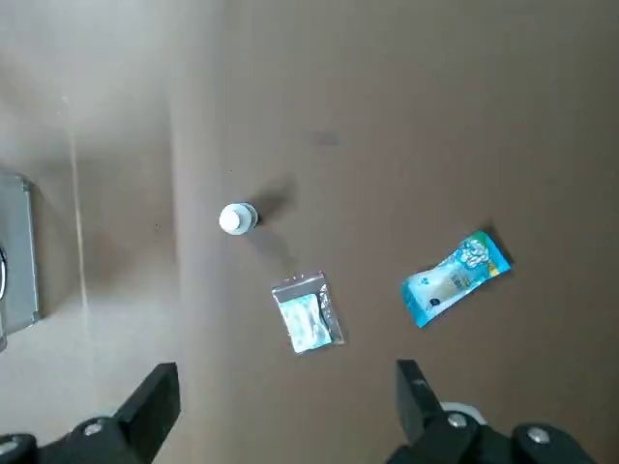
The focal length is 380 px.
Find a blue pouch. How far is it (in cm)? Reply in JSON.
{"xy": [455, 276], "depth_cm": 59.9}
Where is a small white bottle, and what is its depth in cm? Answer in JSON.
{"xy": [237, 218], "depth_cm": 52.3}
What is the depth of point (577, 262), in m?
0.596
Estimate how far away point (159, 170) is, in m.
0.608
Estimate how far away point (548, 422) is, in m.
0.625
